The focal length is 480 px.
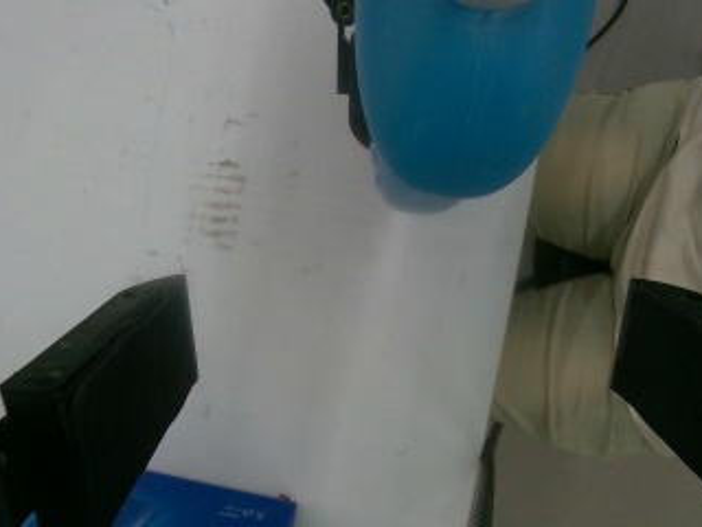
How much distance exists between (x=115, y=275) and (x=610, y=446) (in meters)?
0.491

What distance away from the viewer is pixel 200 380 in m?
0.386

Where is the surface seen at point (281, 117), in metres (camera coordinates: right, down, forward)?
(-0.054, -0.115, 0.375)

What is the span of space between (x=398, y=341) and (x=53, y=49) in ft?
1.206

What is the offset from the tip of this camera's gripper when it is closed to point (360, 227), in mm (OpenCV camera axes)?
(-3, -35, 260)

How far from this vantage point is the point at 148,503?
0.345 metres

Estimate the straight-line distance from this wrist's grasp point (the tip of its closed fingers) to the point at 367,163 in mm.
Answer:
272

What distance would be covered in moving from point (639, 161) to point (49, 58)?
529 millimetres

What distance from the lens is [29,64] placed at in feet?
1.276

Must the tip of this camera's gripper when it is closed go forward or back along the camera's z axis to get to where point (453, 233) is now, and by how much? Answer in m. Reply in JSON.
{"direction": "forward", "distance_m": 0.255}

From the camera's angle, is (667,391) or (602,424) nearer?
(667,391)

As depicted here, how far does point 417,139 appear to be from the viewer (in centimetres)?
11.0

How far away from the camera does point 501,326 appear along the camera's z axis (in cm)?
36.6

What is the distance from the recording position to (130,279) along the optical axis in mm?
390

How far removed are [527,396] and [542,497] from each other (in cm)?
63.0

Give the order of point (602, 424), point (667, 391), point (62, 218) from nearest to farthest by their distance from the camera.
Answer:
point (667, 391), point (62, 218), point (602, 424)

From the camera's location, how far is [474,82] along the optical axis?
3.84 inches

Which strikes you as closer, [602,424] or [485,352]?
[485,352]

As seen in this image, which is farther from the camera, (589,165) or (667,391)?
(589,165)

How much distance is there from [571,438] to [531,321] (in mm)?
122

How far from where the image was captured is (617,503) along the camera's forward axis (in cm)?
95.0

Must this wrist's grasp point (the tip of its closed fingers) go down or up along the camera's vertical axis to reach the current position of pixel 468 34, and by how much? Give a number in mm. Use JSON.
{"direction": "up", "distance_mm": 51}

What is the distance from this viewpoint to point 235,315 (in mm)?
383

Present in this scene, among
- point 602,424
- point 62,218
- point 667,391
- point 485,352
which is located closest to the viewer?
point 667,391

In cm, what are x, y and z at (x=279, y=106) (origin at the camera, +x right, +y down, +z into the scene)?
(-5.6, -12.4, 37.5)

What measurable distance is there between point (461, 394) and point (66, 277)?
1.102 ft

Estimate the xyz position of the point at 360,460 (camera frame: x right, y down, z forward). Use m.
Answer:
(0.008, 0.157, 0.378)
